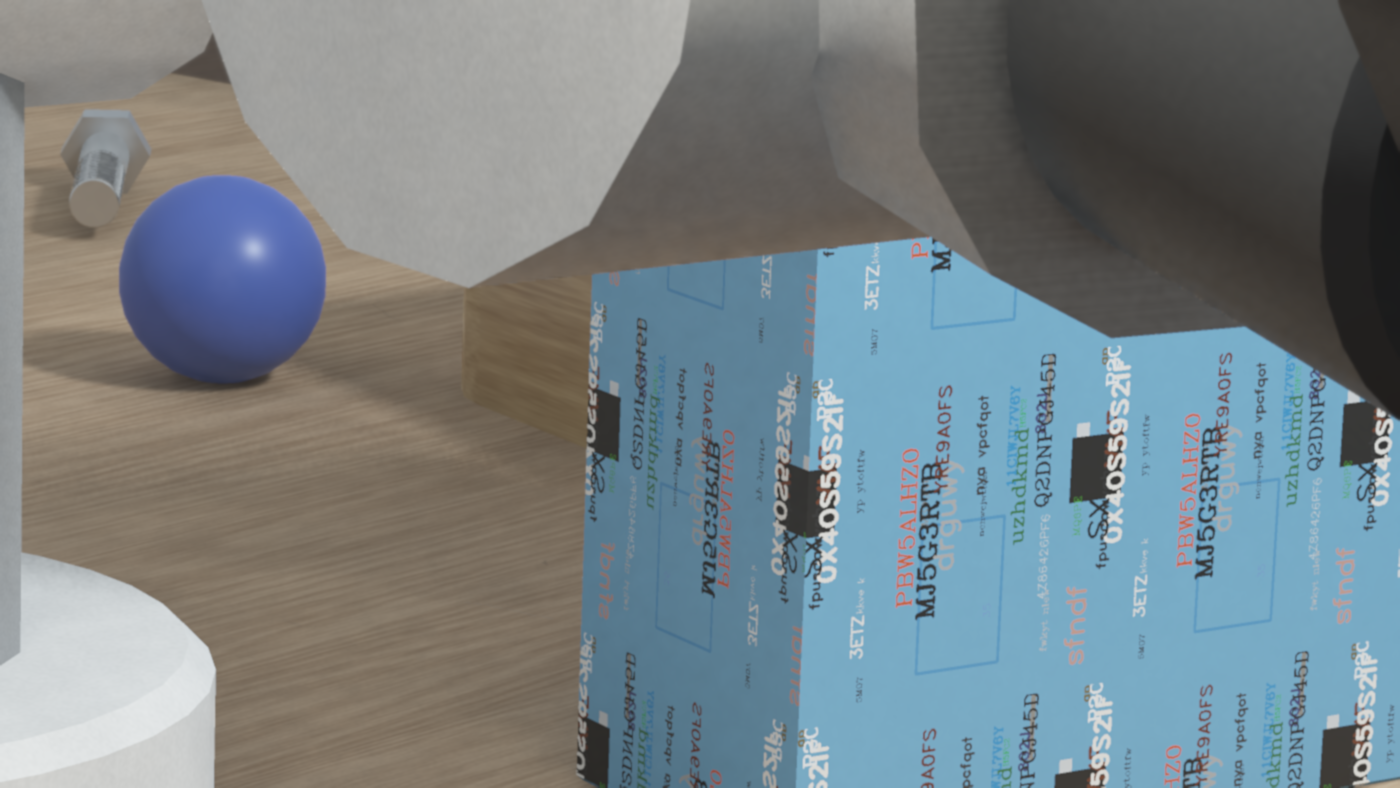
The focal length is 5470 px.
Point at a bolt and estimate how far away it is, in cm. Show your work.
Pixel: (103, 163)
Opposite edges: (64, 144), (133, 183)
Size in the image = sqrt((133 - 64)^2 + (183 - 144)^2) = 79 px
Real size ≈ 1.9 cm
Depth = focal length * real size / size in the image = 5470 * 1.9 / 79 = 131.6 cm
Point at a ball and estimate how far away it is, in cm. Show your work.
Pixel: (222, 279)
Opposite edges: (222, 175), (222, 382)
Size in the image = 382 - 175 = 207 px
Real size ≈ 4.2 cm
Depth = focal length * real size / size in the image = 5470 * 4.2 / 207 = 111.0 cm
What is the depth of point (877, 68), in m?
0.522
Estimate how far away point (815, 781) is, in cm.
81.9
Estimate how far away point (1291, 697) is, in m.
0.869
